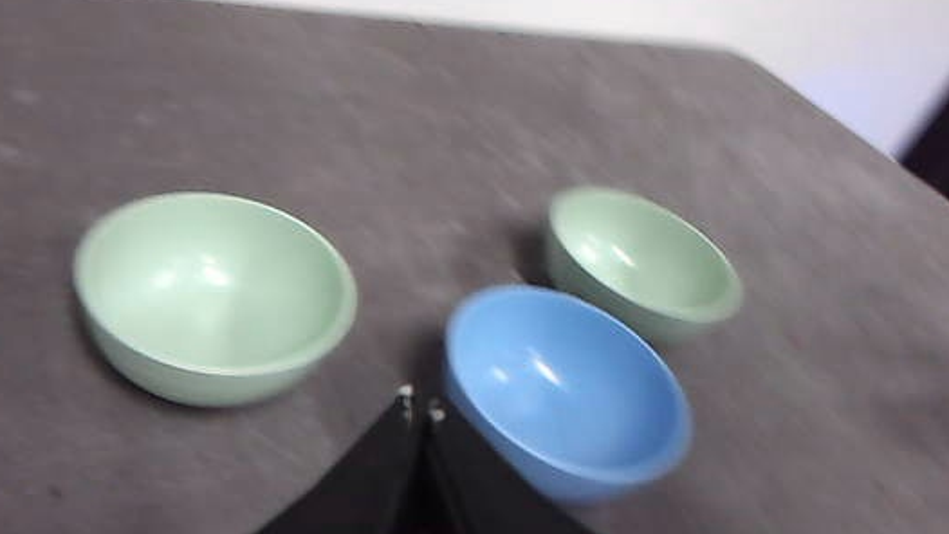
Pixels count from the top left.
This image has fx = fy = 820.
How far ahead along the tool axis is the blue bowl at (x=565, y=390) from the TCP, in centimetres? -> The gripper's remaining advance to be level with the blue bowl at (x=565, y=390) is 31.9cm.
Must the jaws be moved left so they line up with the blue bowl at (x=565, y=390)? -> nope
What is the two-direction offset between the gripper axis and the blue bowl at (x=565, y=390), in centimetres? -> Aligning the claw with the blue bowl at (x=565, y=390) in the gripper frame takes 8.7cm to the right and 18.1cm down.
